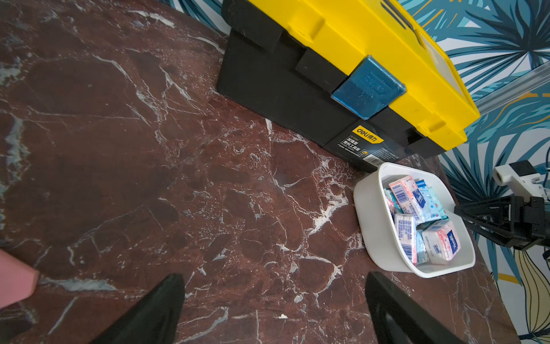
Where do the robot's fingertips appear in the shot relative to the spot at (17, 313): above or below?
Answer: above
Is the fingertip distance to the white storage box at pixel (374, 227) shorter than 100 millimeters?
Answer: no
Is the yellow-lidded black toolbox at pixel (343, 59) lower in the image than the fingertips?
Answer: no
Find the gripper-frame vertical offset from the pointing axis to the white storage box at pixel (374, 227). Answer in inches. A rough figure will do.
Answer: 5 inches down
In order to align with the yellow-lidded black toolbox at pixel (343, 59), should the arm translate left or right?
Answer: right
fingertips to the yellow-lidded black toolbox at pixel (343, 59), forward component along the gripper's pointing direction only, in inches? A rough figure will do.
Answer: 7 inches
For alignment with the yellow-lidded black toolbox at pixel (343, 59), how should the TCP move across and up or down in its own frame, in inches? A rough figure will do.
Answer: 3 inches right and 4 inches up
